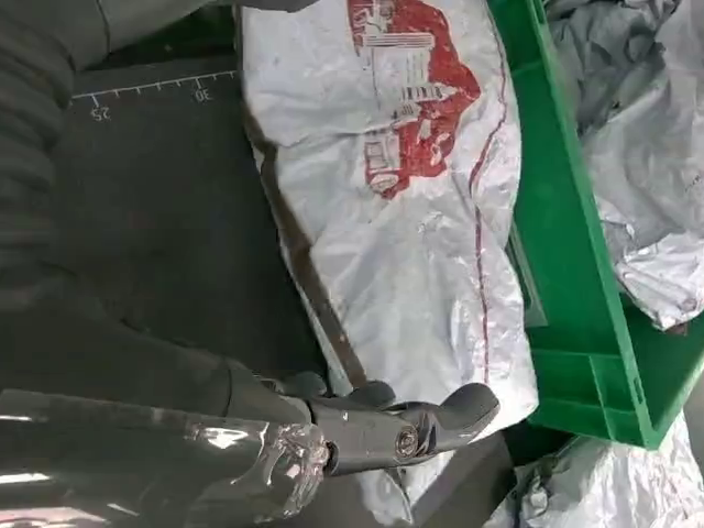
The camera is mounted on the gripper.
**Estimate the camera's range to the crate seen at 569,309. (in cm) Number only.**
36.9

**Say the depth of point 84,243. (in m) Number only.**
0.214

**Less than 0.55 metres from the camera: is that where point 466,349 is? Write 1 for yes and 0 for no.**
1

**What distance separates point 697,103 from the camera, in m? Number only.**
0.340

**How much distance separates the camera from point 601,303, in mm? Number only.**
346

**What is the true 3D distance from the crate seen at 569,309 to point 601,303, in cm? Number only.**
2.8

